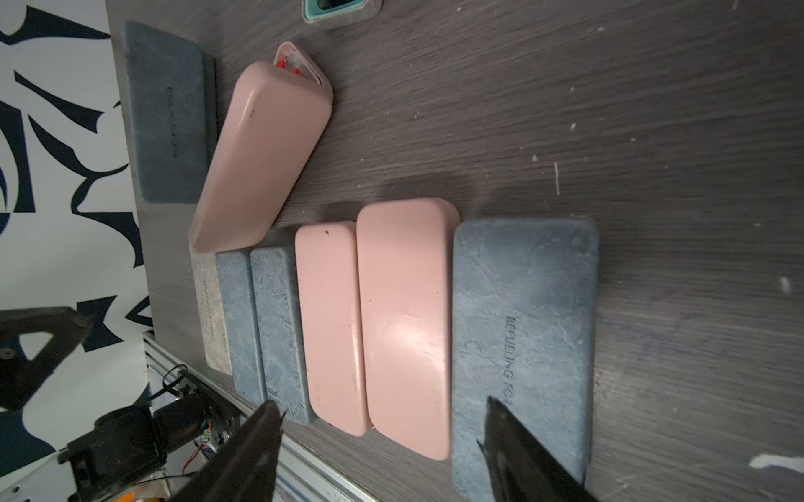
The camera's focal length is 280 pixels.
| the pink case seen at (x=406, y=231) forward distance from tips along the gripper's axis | 10.2 cm. |
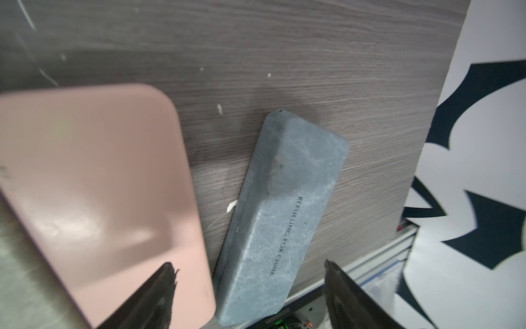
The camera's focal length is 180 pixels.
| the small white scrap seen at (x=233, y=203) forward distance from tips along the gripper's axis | 5.5 cm. |
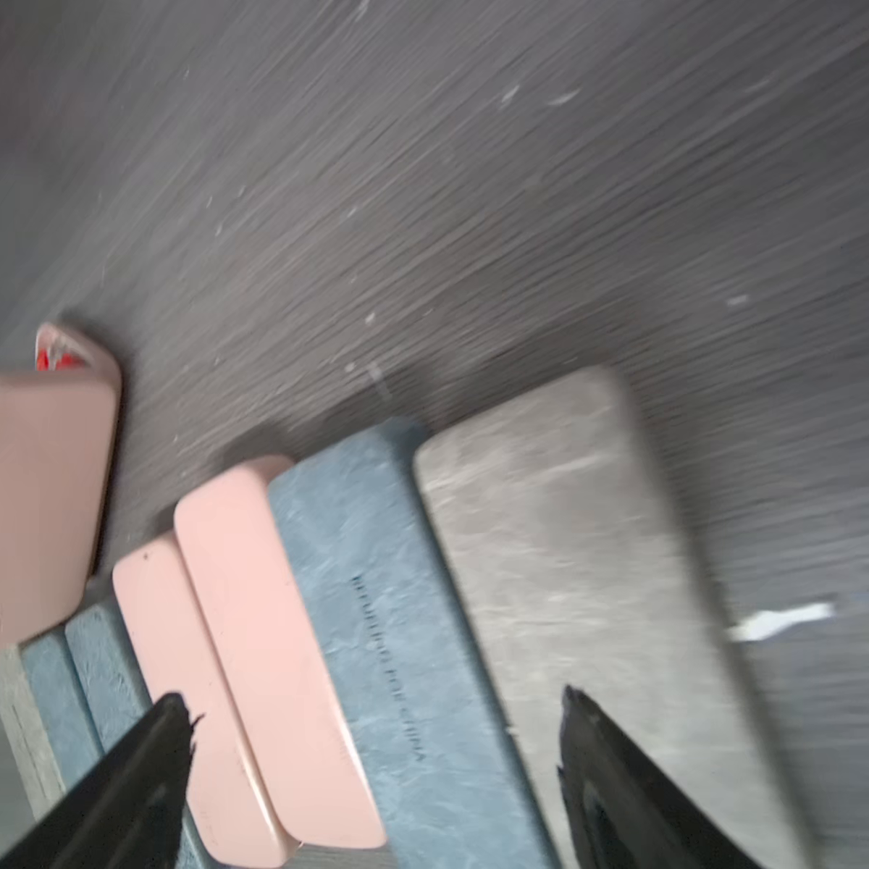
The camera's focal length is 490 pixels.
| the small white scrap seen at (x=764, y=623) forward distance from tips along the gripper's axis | 4.7 cm. |
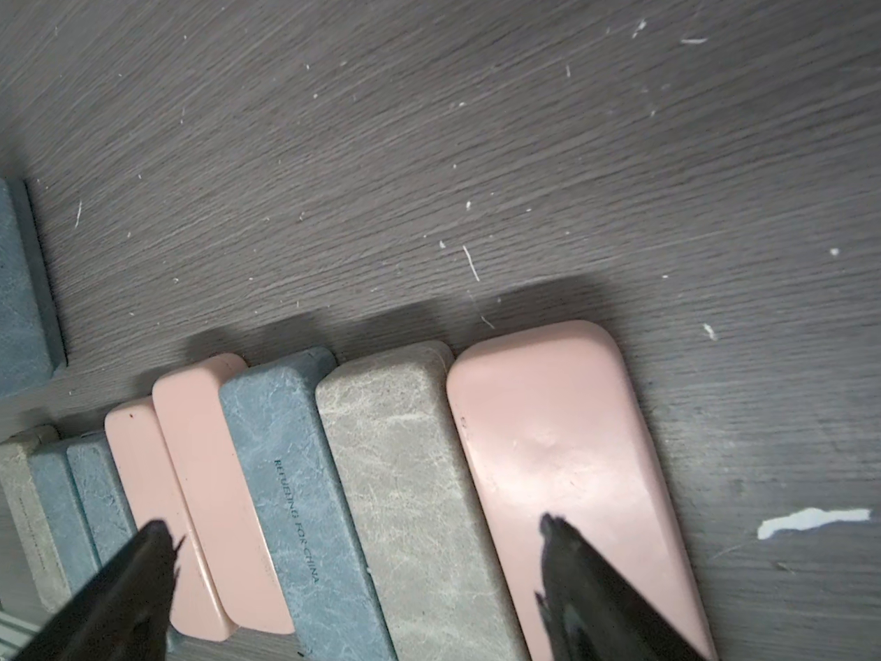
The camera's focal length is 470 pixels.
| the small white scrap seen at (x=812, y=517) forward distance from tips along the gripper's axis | 5.3 cm. |
